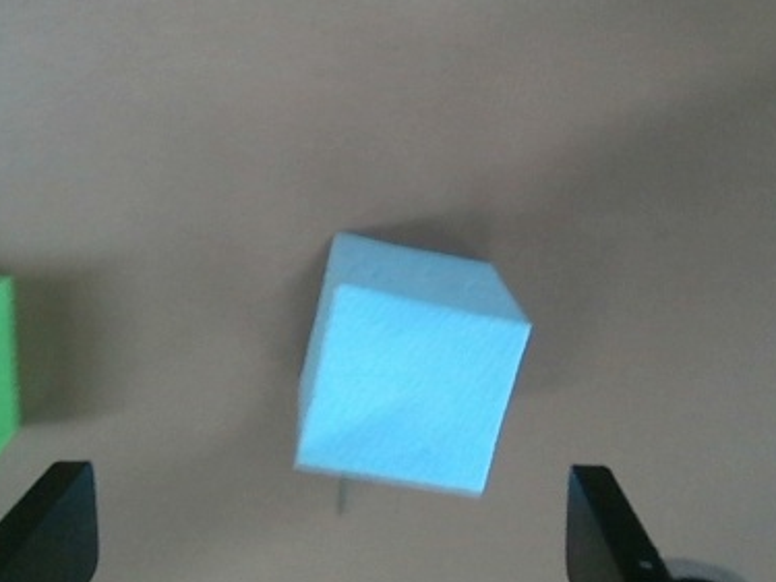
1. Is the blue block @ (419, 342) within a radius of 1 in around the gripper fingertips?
No.
